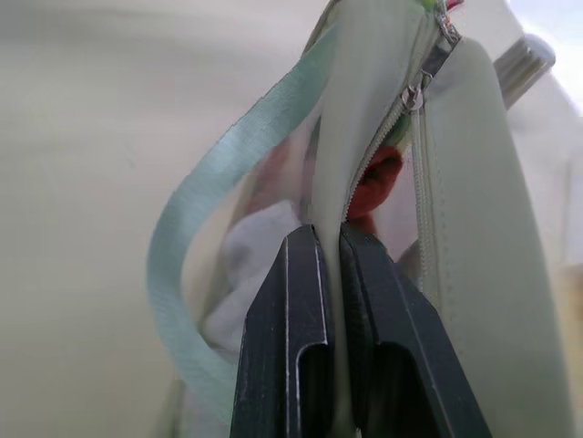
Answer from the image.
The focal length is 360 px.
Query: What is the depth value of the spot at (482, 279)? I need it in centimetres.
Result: roughly 8.6 centimetres
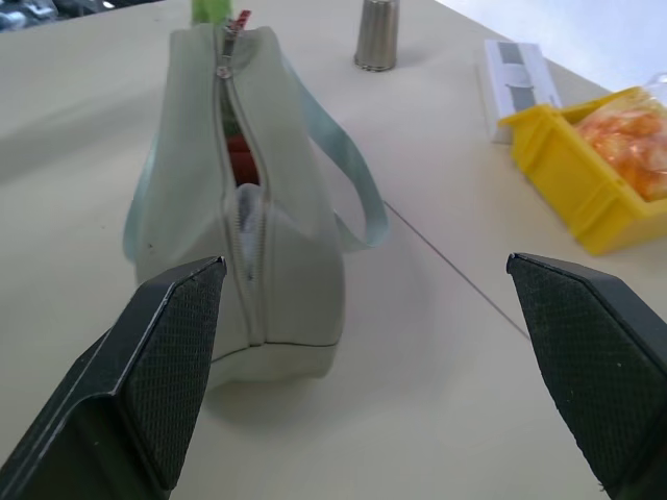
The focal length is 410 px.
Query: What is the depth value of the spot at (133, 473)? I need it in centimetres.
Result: roughly 6.1 centimetres
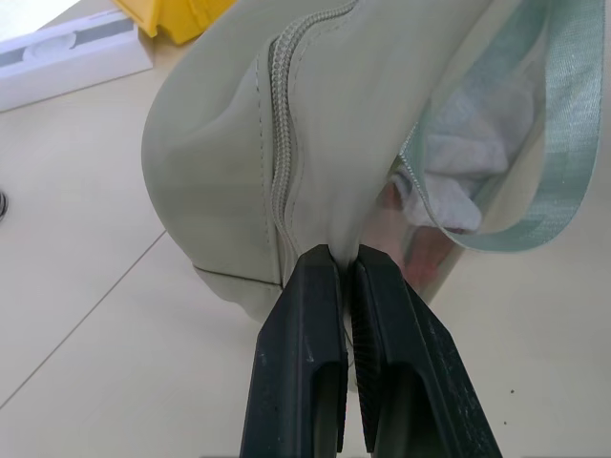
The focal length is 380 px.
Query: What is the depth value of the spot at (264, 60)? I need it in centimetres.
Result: roughly 9.6 centimetres
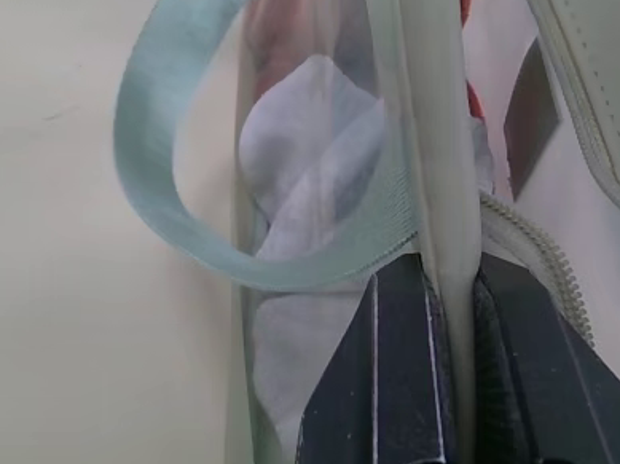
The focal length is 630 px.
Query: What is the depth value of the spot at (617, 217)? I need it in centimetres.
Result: roughly 10.3 centimetres
